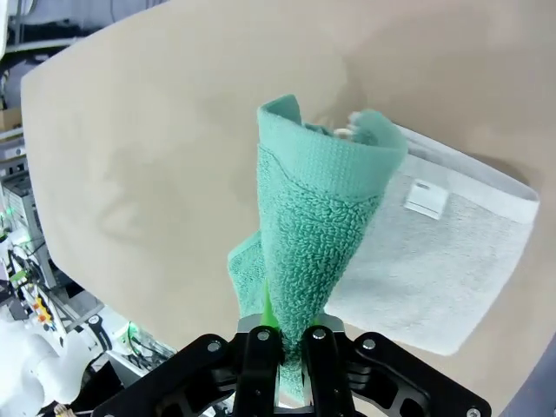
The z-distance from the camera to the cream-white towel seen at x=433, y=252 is 26.7 cm.
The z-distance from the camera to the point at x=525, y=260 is 22.3 cm.
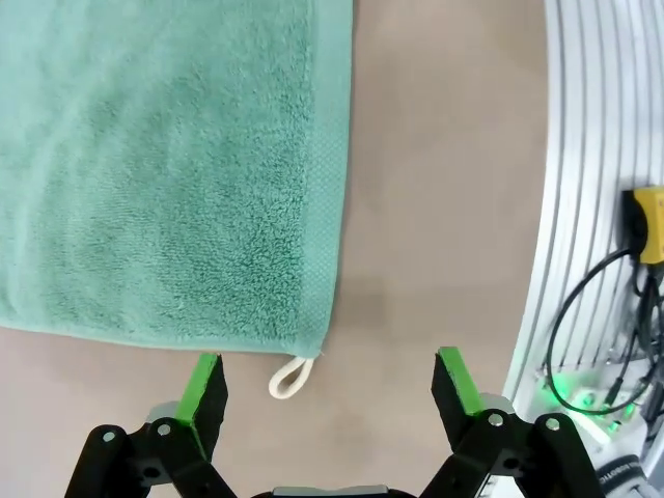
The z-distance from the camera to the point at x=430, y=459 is 22.3 cm.
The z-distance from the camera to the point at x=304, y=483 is 22.4 cm.
